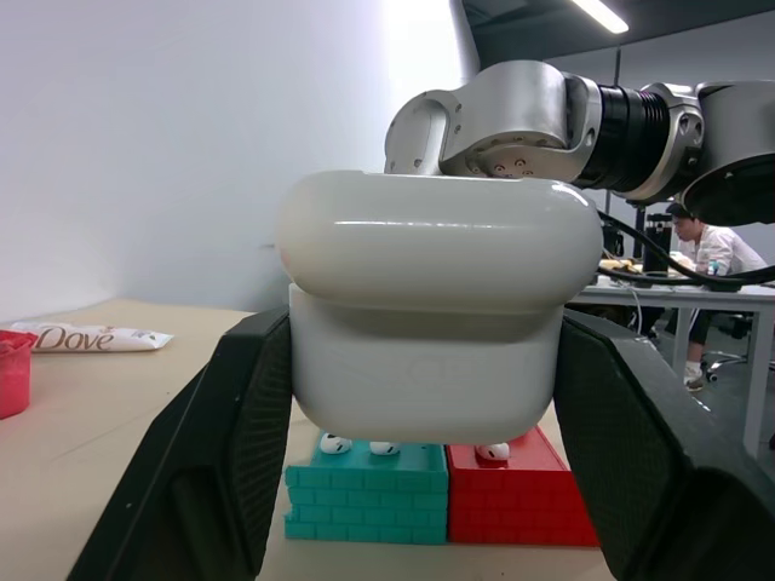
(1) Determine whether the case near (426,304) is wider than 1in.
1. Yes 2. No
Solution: 1
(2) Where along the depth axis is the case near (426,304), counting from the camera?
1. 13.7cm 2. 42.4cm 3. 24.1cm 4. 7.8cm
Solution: 4
